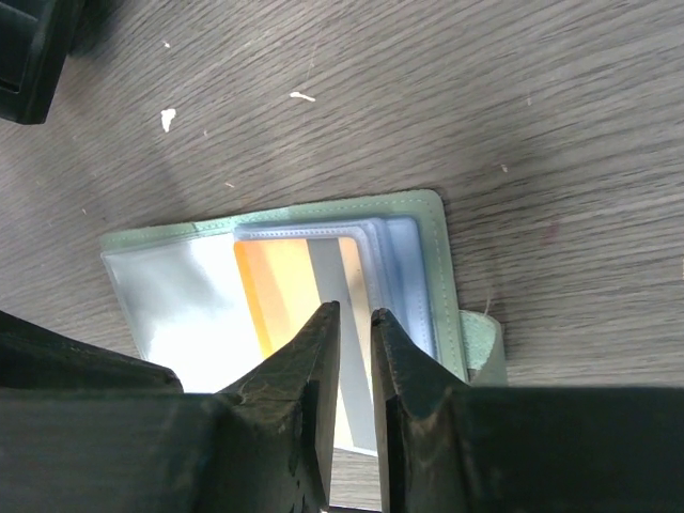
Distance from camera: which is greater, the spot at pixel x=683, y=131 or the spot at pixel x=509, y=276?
the spot at pixel x=509, y=276
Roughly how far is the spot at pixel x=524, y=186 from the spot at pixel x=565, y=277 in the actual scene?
1.2 in
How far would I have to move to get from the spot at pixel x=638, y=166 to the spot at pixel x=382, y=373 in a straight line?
3.4 in
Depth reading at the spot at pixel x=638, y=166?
4.5 in
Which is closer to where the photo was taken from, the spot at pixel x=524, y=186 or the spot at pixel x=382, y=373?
the spot at pixel x=382, y=373
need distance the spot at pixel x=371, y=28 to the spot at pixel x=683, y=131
3.5 in
